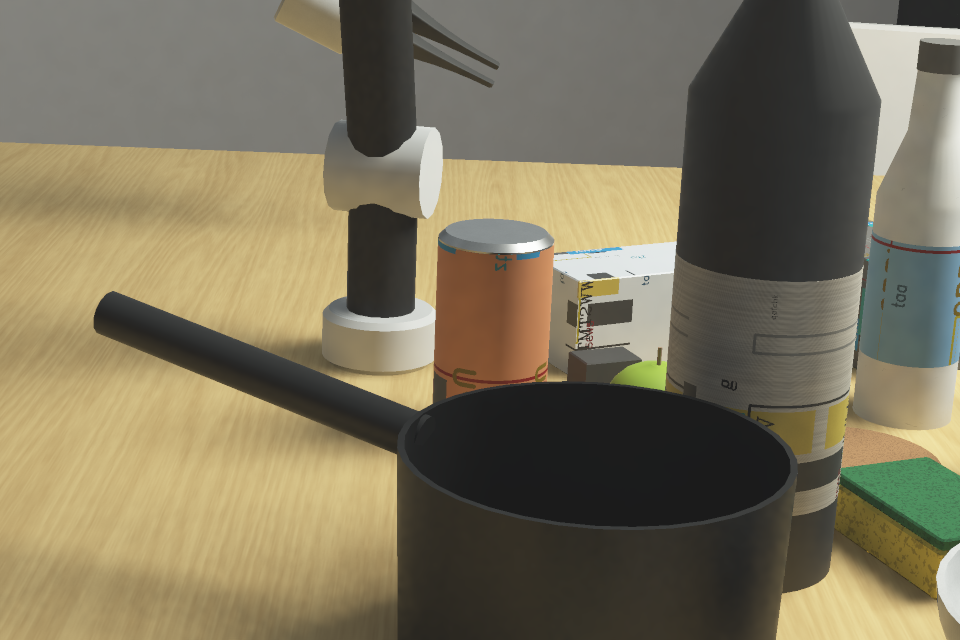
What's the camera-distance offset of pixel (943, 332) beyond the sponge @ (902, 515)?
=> 18.9 centimeters
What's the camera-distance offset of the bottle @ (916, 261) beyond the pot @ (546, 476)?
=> 19.1 centimeters
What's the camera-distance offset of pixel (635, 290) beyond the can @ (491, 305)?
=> 15.7 centimeters
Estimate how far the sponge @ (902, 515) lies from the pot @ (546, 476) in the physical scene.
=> 17.6 centimeters
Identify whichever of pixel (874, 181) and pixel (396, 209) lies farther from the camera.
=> Pixel (874, 181)
